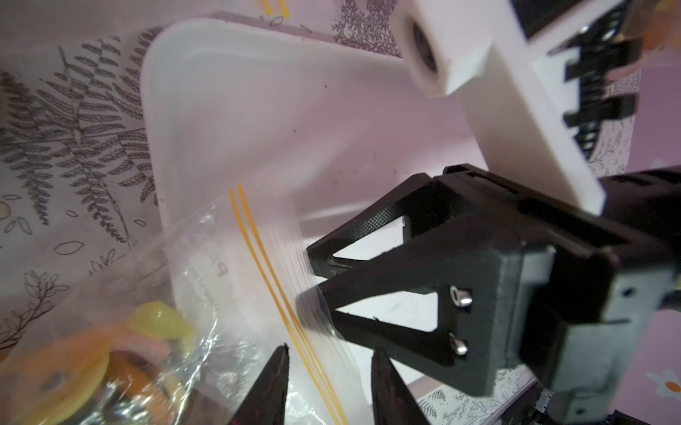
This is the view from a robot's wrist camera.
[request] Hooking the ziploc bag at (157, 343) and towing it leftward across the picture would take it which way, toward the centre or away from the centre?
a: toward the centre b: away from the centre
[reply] b
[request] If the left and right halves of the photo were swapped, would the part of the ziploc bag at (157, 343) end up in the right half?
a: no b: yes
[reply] b
